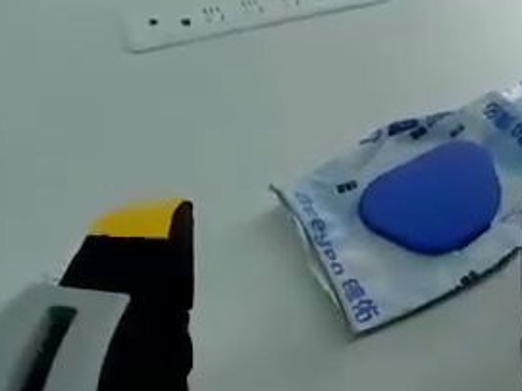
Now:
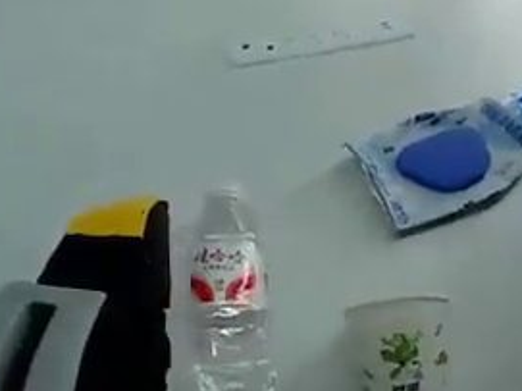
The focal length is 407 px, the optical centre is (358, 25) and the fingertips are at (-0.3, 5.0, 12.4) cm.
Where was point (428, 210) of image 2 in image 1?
[406, 292]
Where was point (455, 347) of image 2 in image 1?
out of view
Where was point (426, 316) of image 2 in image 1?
out of view
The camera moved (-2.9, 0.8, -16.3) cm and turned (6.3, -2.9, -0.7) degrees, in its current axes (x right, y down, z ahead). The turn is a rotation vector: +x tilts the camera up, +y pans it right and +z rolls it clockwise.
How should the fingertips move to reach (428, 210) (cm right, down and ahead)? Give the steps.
Match in image 1: (406, 292)
Lens distortion: too large to triangulate
Estimated depth ≈ 34.5 cm
Right of the camera ≈ 6.5 cm
Down from the camera ≈ 17.1 cm
Offset = (right, down, depth) - fingertips = (6.5, 17.1, 34.5) - (-0.3, 5.0, 12.4) = (6.8, 12.1, 22.1) cm
Is that point where the fingertips would close? no
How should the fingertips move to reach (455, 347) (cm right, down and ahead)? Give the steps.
Match in image 1: out of view, so can't triangulate
Estimated depth ≈ 23.4 cm
Right of the camera ≈ 7.5 cm
Down from the camera ≈ 24.9 cm
Offset = (right, down, depth) - fingertips = (7.5, 24.9, 23.4) - (-0.3, 5.0, 12.4) = (7.8, 19.9, 11.0) cm
Is that point where the fingertips would close? no
